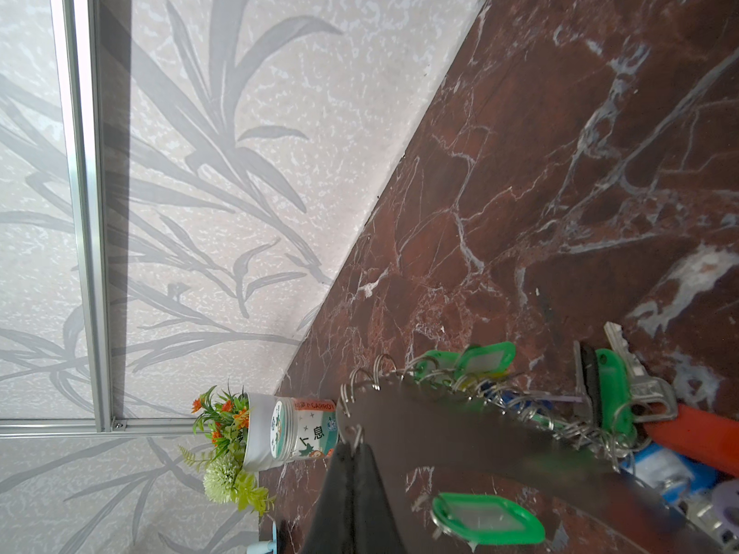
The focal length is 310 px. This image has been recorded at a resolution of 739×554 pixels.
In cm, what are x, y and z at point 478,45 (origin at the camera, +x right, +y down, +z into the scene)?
(11.8, -23.7, 35.3)

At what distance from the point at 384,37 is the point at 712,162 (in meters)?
0.35

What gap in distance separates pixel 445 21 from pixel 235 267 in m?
0.48

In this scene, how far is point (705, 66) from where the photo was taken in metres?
0.19

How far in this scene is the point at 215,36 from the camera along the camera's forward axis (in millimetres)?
353

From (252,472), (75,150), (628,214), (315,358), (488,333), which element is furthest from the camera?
(315,358)

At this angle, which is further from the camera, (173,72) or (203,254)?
(203,254)

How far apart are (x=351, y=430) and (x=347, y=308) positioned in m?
0.41

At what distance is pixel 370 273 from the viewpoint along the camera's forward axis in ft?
1.56

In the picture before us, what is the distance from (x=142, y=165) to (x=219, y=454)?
0.44 m

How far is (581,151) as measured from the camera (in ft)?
0.78

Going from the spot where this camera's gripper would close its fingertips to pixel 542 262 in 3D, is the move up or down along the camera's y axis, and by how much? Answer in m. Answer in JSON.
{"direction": "up", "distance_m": 0.061}

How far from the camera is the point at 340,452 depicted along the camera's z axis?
85mm

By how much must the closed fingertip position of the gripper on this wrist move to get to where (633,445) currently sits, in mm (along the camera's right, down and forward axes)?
(150, 34, 84)

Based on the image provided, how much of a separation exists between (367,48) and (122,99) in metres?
0.31

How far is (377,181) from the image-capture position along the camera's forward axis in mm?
512

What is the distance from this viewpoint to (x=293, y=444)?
1.440ft

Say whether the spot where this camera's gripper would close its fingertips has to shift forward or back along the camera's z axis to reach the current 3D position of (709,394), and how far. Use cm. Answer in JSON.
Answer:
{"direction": "forward", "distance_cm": 7.2}

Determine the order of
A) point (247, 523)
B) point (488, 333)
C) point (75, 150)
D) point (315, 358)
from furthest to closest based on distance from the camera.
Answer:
point (247, 523) > point (315, 358) > point (75, 150) > point (488, 333)

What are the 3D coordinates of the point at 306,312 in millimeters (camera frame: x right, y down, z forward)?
(-145, 76, 696)

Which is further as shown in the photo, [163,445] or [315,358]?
[163,445]

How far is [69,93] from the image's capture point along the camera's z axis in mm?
331

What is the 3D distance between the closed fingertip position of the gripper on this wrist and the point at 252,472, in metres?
0.52

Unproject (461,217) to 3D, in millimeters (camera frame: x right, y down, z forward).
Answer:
(94, -58, 333)

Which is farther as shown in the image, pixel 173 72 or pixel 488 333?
pixel 173 72

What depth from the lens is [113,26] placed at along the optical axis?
1.066ft

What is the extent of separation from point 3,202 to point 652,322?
2.345ft
